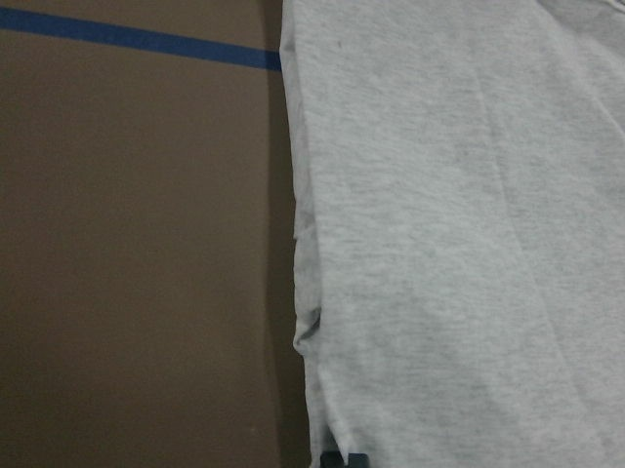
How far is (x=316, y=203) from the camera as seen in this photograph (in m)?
0.175

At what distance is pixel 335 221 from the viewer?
17.4 centimetres

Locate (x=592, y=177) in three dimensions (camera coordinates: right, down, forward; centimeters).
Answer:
(14.5, -3.1, 23.6)

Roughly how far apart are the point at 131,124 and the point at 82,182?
0.030 metres

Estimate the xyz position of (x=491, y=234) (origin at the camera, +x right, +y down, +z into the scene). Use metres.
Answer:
(0.080, -0.001, 0.203)

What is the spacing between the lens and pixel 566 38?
26.4 cm

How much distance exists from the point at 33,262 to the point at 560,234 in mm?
225

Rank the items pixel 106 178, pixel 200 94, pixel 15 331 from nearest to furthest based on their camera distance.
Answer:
1. pixel 15 331
2. pixel 106 178
3. pixel 200 94

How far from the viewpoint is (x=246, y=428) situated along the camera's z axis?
16.0 cm

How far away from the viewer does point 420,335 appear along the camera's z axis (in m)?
0.167

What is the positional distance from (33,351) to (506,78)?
0.246 metres

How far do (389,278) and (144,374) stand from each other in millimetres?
93

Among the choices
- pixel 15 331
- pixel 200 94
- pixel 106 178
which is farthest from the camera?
pixel 200 94

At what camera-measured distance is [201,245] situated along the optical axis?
17.4 centimetres

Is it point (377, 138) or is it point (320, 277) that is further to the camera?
point (377, 138)

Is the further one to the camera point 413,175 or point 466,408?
point 413,175

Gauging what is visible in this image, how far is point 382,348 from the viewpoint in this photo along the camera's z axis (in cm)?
16.2

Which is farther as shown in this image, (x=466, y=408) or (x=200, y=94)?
(x=200, y=94)

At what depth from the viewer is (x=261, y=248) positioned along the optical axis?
18.0cm

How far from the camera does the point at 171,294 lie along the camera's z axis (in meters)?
0.166

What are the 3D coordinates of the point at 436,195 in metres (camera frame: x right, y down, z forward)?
(0.053, -0.018, 0.197)

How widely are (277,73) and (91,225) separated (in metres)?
0.104

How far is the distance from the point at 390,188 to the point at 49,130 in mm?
134
